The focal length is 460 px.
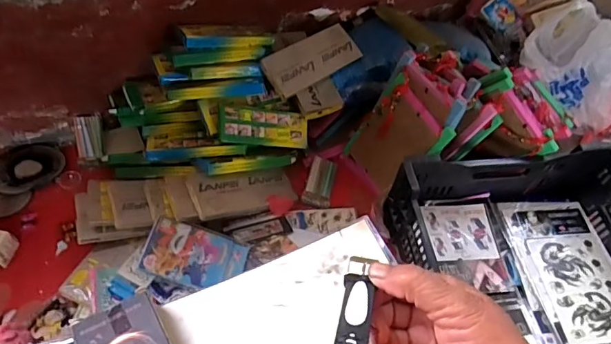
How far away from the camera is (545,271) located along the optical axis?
2.690 feet

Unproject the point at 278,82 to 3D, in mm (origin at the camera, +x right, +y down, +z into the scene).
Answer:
(-53, -174, 897)

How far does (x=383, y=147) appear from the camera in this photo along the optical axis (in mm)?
907

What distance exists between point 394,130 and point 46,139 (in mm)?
706

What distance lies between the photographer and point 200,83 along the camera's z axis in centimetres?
85.0

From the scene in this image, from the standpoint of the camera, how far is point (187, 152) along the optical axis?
0.864 meters

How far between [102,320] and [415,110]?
2.135 ft

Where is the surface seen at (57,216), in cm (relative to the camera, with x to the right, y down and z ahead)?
(-46.8, 8.4, 87.0)

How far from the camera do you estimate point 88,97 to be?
3.029ft

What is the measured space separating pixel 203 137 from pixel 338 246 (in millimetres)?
552

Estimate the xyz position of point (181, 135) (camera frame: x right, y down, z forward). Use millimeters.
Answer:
(-238, -70, 887)

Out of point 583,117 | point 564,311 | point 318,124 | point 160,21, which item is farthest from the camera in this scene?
point 583,117

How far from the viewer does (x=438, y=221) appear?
0.858m

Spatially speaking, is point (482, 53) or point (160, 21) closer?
point (160, 21)

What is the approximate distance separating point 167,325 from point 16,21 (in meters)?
0.628

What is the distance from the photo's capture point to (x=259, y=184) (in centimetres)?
89.8

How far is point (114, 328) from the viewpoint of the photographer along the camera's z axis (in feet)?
1.077

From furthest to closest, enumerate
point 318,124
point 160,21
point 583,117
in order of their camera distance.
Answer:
1. point 583,117
2. point 318,124
3. point 160,21

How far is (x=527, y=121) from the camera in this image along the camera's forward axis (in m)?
0.819

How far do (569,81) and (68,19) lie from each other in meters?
1.042

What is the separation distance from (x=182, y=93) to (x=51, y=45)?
233 mm

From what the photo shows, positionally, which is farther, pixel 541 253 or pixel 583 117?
pixel 583 117

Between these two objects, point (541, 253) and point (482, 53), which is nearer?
point (541, 253)
